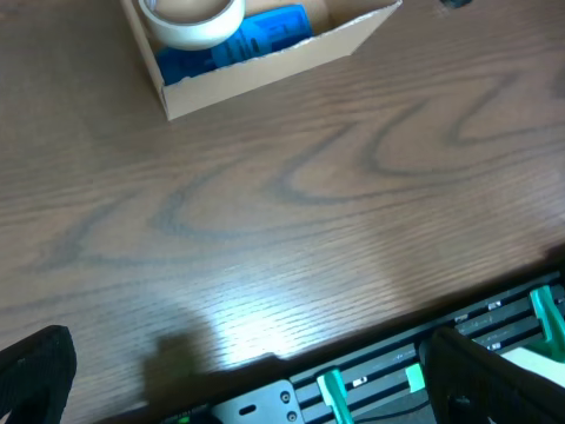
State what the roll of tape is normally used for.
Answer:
It is normally used for sticking, sealing or holding things together.
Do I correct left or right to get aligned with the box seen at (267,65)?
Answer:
right
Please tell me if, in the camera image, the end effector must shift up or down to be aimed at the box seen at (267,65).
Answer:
up
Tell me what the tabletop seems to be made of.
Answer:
It seems to be made of wood, or a laminate with a brown wood-grain finish.
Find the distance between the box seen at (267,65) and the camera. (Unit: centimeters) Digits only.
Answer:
30.2
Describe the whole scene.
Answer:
A brown wood-grain table fills most of the view, with bright light reflecting off it near the bottom. At the top is an open cardboard box holding a pale roll of tape and a blue object. Along the lower right are dark metal rails with green parts, and black gripper parts show at the bottom corners.
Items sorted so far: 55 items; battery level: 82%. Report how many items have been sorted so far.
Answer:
55 items
